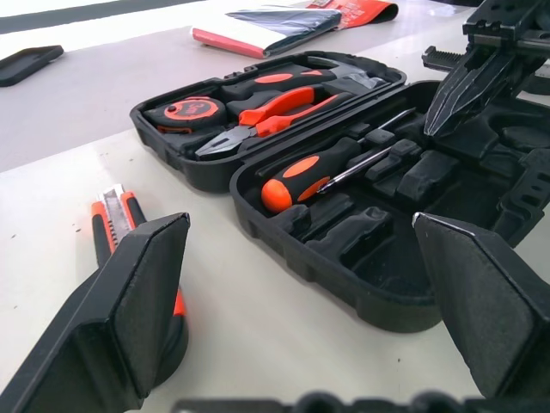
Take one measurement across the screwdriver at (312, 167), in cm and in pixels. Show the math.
Real size ≈ 2.1 cm
Edge pixels: (306, 157), (322, 185)
Size in the image = √((322 - 306)² + (185 - 157)²) = 32 px
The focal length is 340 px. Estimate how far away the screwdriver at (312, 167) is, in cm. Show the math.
Depth = focal length × real size / size in the image = 340 × 2.1 / 32 = 22.3 cm
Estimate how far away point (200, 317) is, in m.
0.16
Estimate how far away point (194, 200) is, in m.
0.23
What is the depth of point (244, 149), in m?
0.24
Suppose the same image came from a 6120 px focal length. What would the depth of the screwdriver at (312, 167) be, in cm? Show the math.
Depth = focal length × real size / size in the image = 6120 × 2.1 / 32 = 401.6 cm
